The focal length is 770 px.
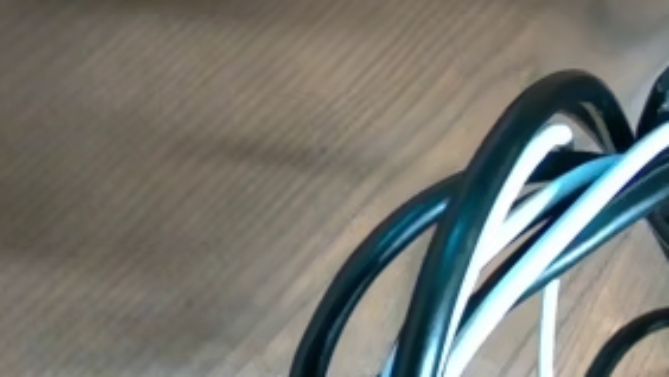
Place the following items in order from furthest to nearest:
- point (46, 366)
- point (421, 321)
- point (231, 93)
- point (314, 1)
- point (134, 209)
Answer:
point (314, 1), point (231, 93), point (134, 209), point (46, 366), point (421, 321)

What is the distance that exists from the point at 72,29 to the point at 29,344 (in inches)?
4.71

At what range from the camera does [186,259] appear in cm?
30.2

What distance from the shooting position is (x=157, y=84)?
12.33 inches

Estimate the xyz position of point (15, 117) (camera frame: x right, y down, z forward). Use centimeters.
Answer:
(-11.5, -2.6, 29.0)

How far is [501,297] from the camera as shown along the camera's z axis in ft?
0.314

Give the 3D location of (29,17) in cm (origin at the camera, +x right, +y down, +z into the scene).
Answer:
(-11.4, -6.4, 30.0)

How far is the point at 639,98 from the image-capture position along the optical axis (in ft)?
1.372

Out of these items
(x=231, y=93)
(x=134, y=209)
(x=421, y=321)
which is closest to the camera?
(x=421, y=321)

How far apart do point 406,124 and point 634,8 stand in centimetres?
17.6

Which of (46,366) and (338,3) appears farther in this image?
(338,3)

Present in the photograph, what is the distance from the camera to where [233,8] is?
0.334 m

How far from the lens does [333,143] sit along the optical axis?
1.108 feet

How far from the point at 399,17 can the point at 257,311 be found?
0.509 ft

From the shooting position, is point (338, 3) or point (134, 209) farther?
point (338, 3)

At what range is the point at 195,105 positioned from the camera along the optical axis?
31.7 cm

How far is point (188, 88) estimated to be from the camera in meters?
0.317

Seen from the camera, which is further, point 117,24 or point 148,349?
point 117,24

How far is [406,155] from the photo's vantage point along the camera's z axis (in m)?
0.352

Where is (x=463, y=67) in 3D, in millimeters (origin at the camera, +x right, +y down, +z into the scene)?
(63, -59, 375)

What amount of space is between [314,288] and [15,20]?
15.3 centimetres

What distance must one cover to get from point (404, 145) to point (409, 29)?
58 millimetres

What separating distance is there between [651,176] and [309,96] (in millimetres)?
239
